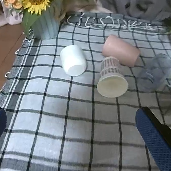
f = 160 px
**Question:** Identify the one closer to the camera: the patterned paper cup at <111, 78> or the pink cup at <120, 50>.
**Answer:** The patterned paper cup

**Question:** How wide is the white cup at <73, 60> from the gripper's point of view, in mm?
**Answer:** Around 64 mm

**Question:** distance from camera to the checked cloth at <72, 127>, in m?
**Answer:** Around 0.317 m

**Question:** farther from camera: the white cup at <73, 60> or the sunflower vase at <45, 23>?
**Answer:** The sunflower vase

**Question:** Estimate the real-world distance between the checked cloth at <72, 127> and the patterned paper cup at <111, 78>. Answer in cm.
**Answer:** Around 13.9 cm

